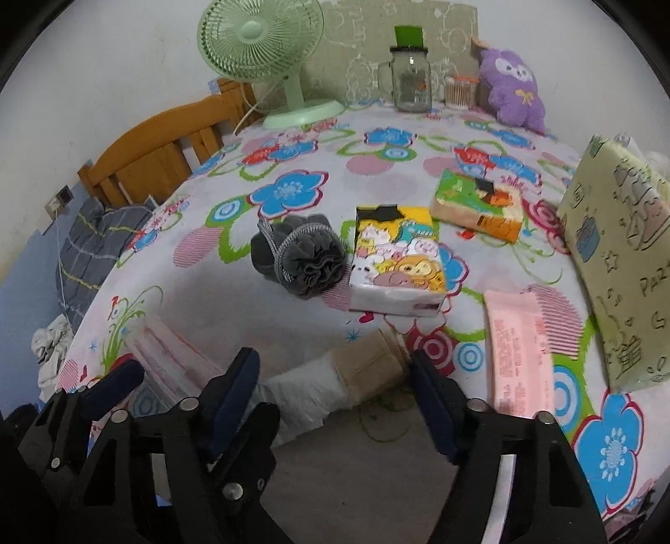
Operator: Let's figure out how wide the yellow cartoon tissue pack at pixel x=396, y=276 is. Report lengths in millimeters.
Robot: 49 millimeters
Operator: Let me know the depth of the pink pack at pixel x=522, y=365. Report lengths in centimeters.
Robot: 10.2 centimeters
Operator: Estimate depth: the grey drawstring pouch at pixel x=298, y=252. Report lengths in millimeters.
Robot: 139 millimeters
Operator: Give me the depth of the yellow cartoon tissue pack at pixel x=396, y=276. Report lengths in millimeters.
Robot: 129 millimeters
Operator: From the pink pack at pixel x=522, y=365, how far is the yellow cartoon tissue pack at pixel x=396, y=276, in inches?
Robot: 3.3 inches
